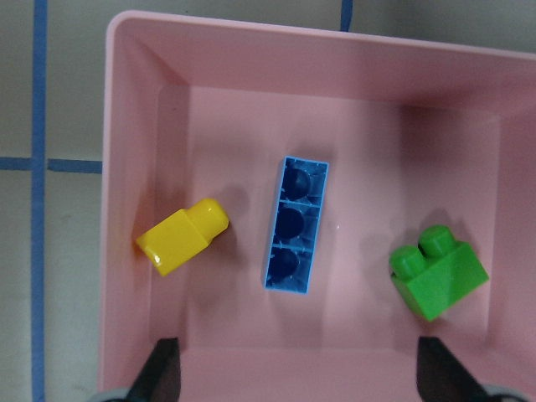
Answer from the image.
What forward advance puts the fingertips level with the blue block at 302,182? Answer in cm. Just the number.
13.7
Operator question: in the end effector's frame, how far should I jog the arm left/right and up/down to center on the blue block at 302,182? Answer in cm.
1.1 to the right, then 5.8 up
